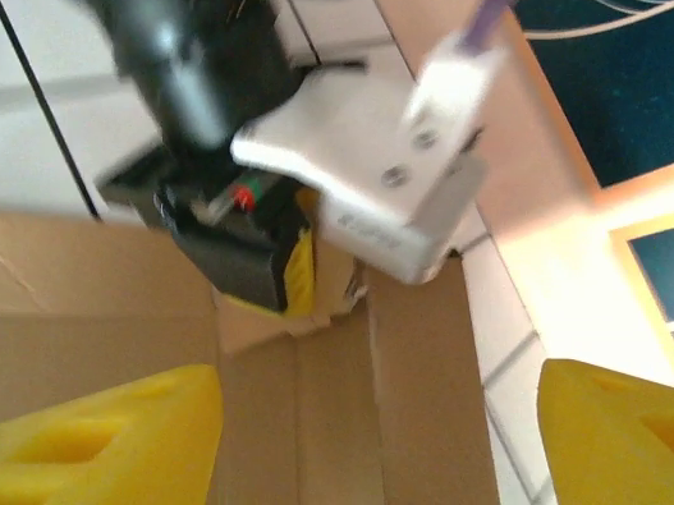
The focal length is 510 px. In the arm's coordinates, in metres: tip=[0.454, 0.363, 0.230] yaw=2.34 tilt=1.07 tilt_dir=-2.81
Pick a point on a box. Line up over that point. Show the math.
Box: at (380, 396)
Going straight down, the gripper lands at: (115, 431)
Gap right in the image ≈ 0.047 m
Gap up in the image ≈ 0.005 m
Image right, in the arm's axes = (cos(yaw), sin(yaw)) = (cos(2.34), sin(2.34)) = (-0.696, 0.718)
Image up, in the arm's axes = (-sin(yaw), cos(yaw)) = (-0.718, -0.696)
Move = gap right * image right + gap up * image up = 0.047 * (-0.696, 0.718) + 0.005 * (-0.718, -0.696) = (-0.036, 0.030) m
Target = tip + move = (0.454, 0.363) + (-0.036, 0.030) = (0.418, 0.393) m
Distance to move = sqrt((-0.036)^2 + 0.030^2) = 0.047 m
Lined up to begin with (within 0.02 m)? 0.047 >= 0.02, so no
